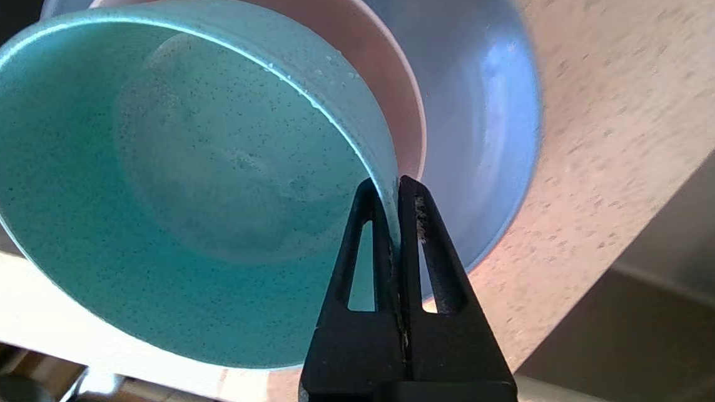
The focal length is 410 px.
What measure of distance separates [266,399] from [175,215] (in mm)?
196

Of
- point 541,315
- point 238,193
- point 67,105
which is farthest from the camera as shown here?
point 541,315

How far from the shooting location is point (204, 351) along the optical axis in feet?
0.530

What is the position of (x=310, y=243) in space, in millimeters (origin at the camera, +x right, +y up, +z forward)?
(-22, -20, 188)

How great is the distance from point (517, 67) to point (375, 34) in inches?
2.46

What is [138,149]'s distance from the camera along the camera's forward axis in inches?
6.49

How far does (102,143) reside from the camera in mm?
156

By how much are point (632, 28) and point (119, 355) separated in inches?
14.26

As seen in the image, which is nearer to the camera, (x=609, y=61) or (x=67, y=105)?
(x=67, y=105)

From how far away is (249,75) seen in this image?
0.154 metres

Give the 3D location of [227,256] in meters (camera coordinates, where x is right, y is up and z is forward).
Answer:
(-0.061, -0.026, 0.189)

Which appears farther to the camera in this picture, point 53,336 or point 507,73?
point 53,336

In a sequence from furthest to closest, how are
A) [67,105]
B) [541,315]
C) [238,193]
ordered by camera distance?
[541,315]
[238,193]
[67,105]

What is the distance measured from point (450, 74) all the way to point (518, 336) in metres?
0.184

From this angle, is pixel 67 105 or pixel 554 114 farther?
pixel 554 114

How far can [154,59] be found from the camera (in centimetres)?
14.8

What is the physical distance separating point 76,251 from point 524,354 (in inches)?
10.66

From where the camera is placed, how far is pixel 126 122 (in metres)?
0.158

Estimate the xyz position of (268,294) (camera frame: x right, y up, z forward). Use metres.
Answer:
(-0.040, -0.042, 0.182)

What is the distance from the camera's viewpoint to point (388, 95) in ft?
0.581

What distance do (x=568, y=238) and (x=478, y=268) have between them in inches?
2.03

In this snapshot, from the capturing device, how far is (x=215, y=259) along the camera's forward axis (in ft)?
0.615

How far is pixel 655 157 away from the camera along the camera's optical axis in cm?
20.7
